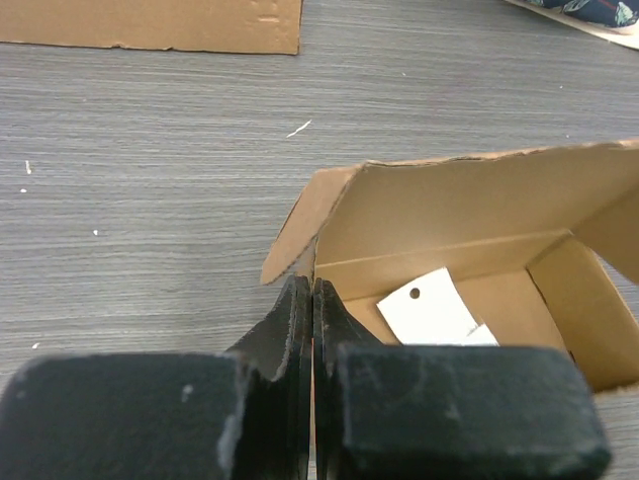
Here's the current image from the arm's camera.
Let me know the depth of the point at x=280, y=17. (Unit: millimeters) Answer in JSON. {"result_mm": 304}
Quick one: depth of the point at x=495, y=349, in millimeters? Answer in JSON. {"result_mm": 35}
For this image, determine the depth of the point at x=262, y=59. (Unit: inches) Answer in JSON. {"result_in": 12.8}
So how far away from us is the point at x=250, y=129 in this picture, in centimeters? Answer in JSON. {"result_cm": 29.6}
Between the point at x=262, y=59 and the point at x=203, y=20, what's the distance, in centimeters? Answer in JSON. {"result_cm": 5.2}
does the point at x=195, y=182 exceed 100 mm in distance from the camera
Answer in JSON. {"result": true}
